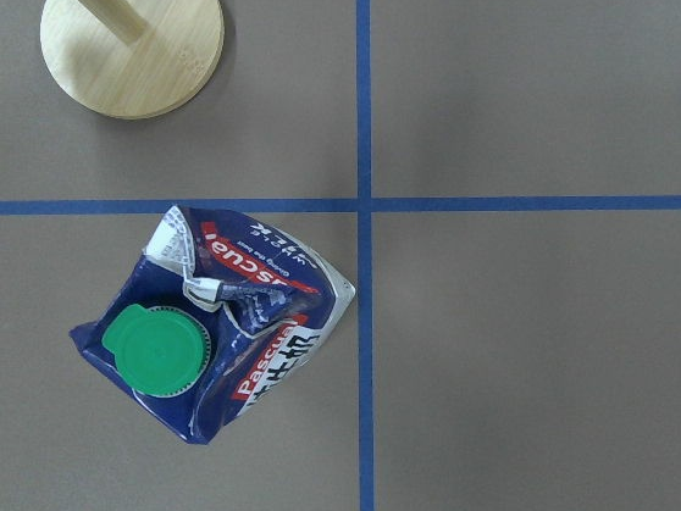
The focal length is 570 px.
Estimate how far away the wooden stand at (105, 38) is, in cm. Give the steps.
True size ≈ 12.9 cm
Edges: (40, 38), (222, 38)
Size in the image = 222 - 40 = 182 px
Distance from the camera = focal length * true size / size in the image = 570 * 12.9 / 182 = 40.4 cm
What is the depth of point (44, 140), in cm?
40.8
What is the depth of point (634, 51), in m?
0.415
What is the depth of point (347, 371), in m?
0.403
